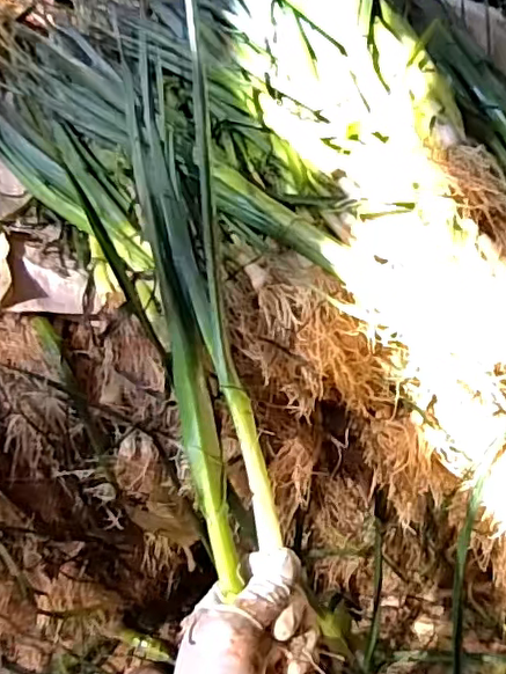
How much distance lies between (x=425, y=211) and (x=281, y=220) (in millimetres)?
110

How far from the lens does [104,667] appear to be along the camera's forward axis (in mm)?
752

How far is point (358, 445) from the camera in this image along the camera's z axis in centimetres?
63.8

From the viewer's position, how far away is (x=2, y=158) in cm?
71.6

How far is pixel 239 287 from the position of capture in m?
0.530

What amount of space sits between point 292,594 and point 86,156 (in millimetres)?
464

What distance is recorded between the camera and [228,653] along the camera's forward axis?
322 millimetres

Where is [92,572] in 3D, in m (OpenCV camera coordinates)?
(-0.155, 0.238, 0.643)

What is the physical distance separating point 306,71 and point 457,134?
169 millimetres

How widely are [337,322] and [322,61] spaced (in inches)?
11.01

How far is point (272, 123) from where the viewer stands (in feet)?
1.913

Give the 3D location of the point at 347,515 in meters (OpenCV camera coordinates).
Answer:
(0.103, 0.191, 0.658)

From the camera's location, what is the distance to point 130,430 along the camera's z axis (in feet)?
1.885

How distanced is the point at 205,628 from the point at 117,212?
39.0cm

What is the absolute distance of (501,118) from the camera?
0.604 metres

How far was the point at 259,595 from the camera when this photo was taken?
0.349m

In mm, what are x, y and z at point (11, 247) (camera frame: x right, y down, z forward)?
(-207, -72, 622)
